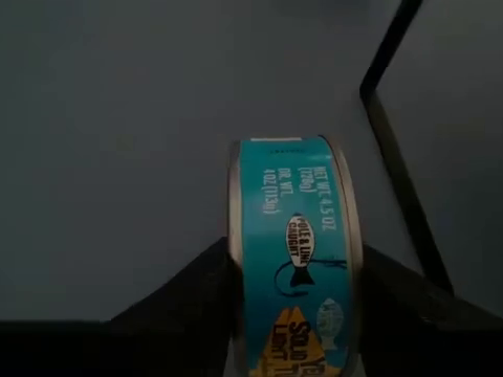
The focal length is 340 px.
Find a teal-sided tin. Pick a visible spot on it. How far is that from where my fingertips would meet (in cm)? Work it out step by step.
Where the fingertips would meet: at (286, 248), depth ≈ 10.9 cm
Teal-sided tin: at (296, 241), depth ≈ 8.4 cm
Ahead = object depth - fingertip depth = 8.4 - 10.9 = -2.5 cm
Right of the fingertips ≈ 0.0 cm
Down from the fingertips ≈ -0.6 cm
Straight-line distance = √(ahead² + right² + down²) = √((-2.5)² + 0.0² + (-0.6)²) = 2.6 cm
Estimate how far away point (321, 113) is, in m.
0.208
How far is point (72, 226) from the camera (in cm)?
17.2
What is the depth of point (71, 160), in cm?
18.8
